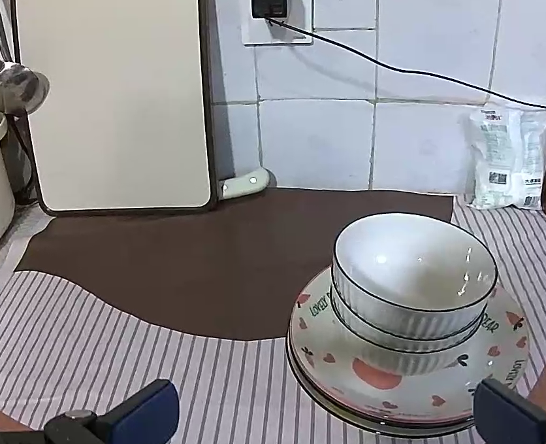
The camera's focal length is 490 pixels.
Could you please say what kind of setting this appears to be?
A kitchen-style counter by a tiled wall
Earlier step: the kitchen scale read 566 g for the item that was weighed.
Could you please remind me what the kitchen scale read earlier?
566 g
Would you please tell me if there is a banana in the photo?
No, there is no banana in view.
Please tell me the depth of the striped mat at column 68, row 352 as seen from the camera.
456 mm
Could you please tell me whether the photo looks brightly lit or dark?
Brightly lit
